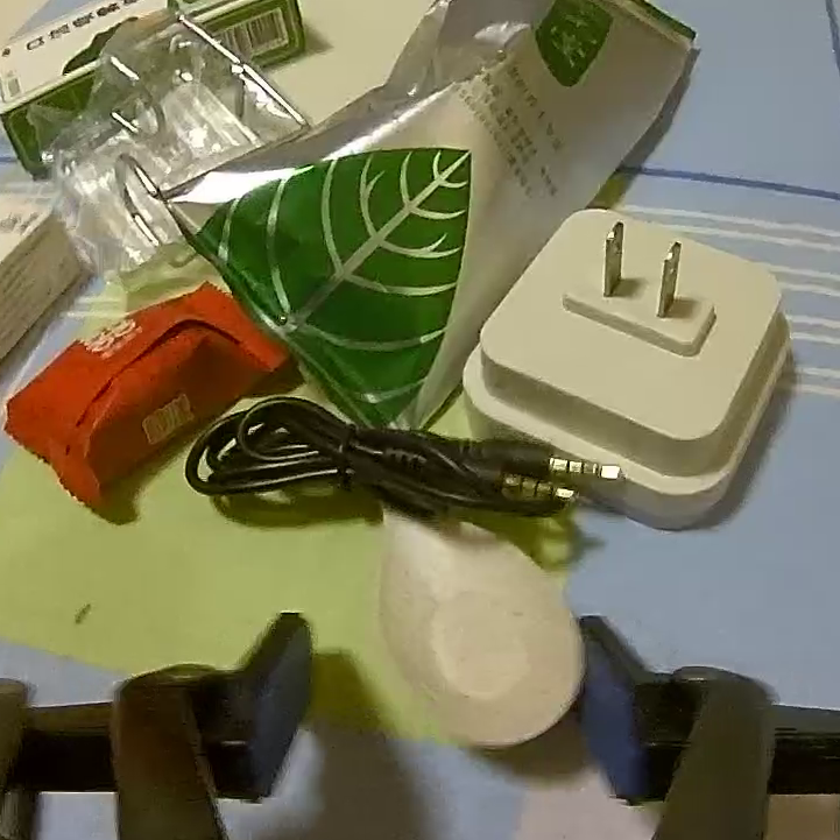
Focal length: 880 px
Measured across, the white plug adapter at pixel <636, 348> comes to 6.1 cm.
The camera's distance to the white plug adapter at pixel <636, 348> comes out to 17.8 cm.
